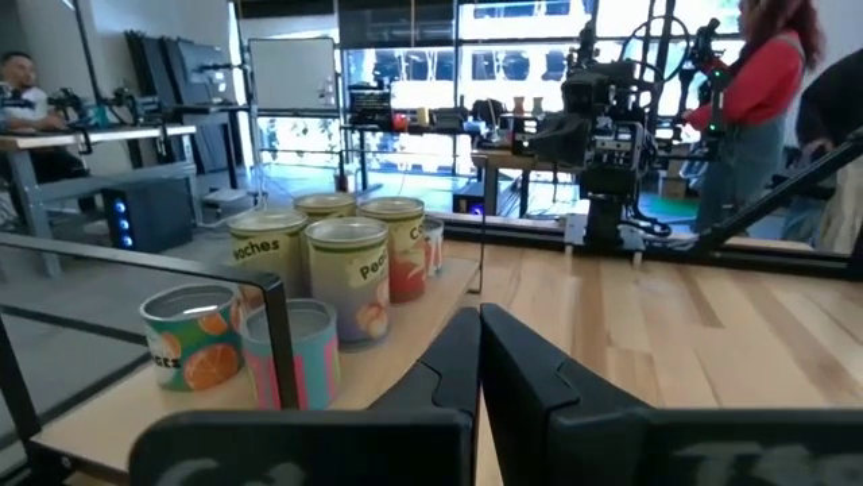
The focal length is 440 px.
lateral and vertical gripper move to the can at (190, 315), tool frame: Left by 18.0 centimeters, down by 9.1 centimeters
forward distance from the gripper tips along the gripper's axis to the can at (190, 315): 16.9 centimeters
